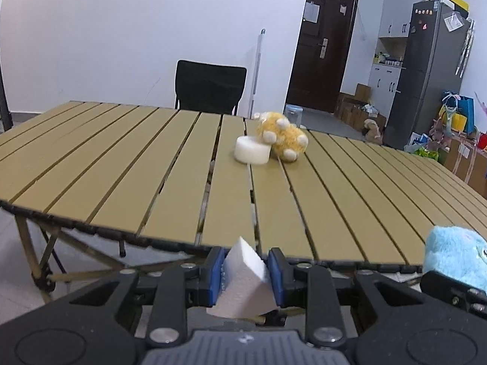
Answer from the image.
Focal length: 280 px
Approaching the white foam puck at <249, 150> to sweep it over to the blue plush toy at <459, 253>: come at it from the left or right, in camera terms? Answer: left
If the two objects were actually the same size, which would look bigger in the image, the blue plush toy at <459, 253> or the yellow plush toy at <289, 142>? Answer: the blue plush toy
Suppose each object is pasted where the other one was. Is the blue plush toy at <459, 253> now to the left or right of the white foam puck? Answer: left
